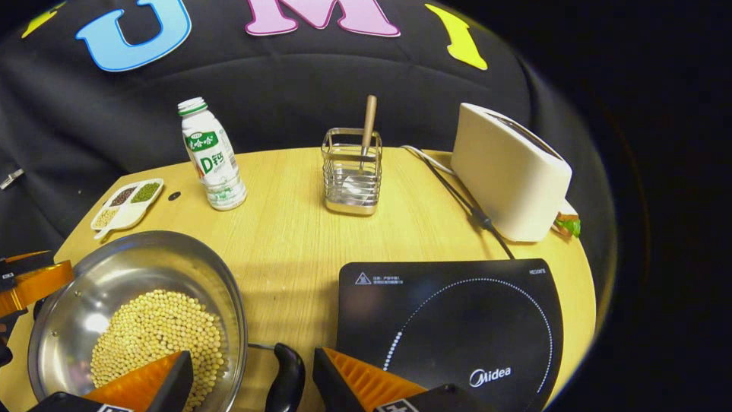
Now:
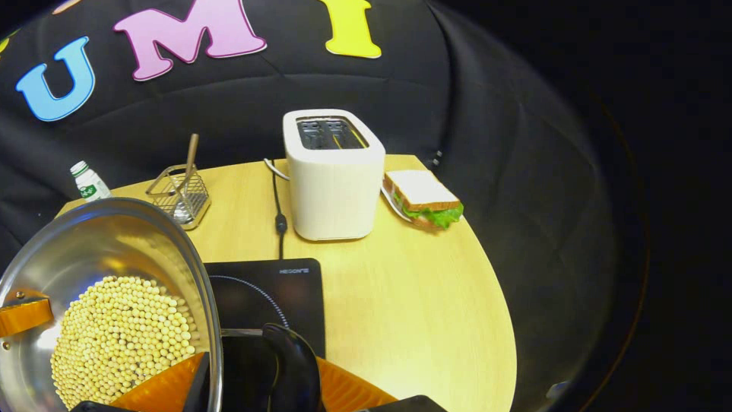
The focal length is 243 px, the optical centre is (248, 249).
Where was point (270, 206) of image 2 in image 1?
[447, 200]
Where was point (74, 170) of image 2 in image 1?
[183, 107]
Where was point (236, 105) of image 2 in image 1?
[366, 83]
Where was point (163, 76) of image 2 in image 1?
[284, 35]
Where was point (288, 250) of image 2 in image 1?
[492, 252]
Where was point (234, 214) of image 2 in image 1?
[418, 204]
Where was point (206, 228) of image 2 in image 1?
[393, 217]
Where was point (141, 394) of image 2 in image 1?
on the gripper
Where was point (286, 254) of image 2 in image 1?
[493, 256]
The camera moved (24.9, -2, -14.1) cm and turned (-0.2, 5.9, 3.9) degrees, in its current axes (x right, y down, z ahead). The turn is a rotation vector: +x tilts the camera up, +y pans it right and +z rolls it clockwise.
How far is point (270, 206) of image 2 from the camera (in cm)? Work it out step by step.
Same point in image 1: (447, 200)
Lens distortion: too large to triangulate
Estimated depth: about 46.1 cm
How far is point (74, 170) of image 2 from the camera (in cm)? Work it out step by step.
Same point in image 1: (183, 107)
Lens distortion: too large to triangulate
Estimated depth: about 40.0 cm
